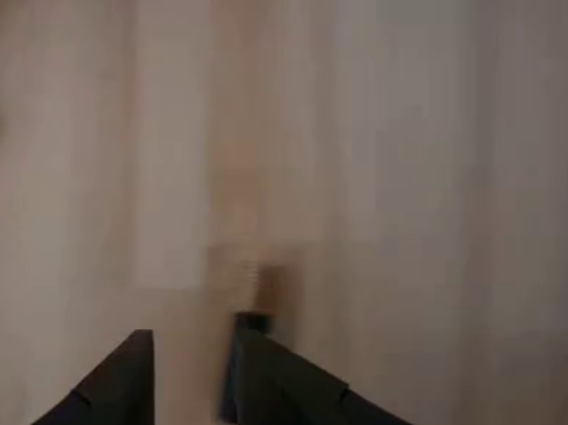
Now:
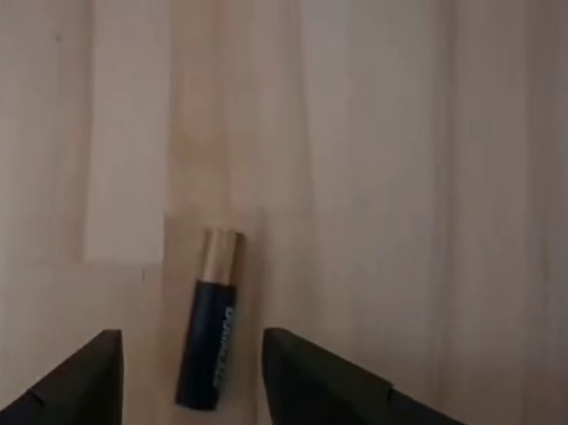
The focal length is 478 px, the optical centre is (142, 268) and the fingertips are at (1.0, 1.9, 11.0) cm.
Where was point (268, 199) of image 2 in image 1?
[299, 227]
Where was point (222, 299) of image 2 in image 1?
[256, 327]
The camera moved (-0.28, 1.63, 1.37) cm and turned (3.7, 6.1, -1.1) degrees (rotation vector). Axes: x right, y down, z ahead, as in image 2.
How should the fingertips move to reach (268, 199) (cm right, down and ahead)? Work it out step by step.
Match in image 1: (299, 227)
Lens distortion: small
Without the rotation = (299, 227) rotated by (-3.7, -6.1, 1.1) degrees = (244, 261)
Shift in y = 261 - 199 = 62 px
Pixels from centre = 261 - 268 = -7 px
Depth = (focal length * move down - pixels from centre * move ahead) / shift = (478 * 1.63 - (-7) * 1.37) / 62 = (779.14 - (-9.59)) / 62 = 788.73 / 62 = 12.7 cm
Right of the camera = (x - centre x) * depth / focal length = (268 - 142) * 12.7 / 478 = 3.3 cm
Down from the camera = (y - centre y) * depth / focal length = (199 - 268) * 12.7 / 478 = -1.8 cm
From the fingertips = (right, down, depth) - fingertips = (3.3, -1.8, 12.7) - (1.0, 1.9, 11.0) = (2.3, -3.7, 1.7) cm
If I closed now, would that point be between the fingertips? no
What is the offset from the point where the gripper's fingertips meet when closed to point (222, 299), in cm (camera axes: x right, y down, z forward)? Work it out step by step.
Match in image 1: (256, 327)
Lens distortion: small
Without the rotation = (256, 327) rotated by (-3.7, -6.1, 1.1) degrees = (203, 359)
Shift in y = 359 - 299 = 60 px
Pixels from centre = 359 - 268 = 91 px
Depth = (focal length * move down - pixels from centre * move ahead) / shift = (478 * 1.63 - 91 * 1.37) / 60 = (779.14 - 124.67) / 60 = 654.47 / 60 = 10.9 cm
Right of the camera = (x - centre x) * depth / focal length = (222 - 142) * 10.9 / 478 = 1.8 cm
Down from the camera = (y - centre y) * depth / focal length = (299 - 268) * 10.9 / 478 = 0.7 cm
From the fingertips = (right, down, depth) - fingertips = (1.8, 0.7, 10.9) - (1.0, 1.9, 11.0) = (0.8, -1.2, -0.1) cm
If I closed now, would that point be between the fingertips? maybe
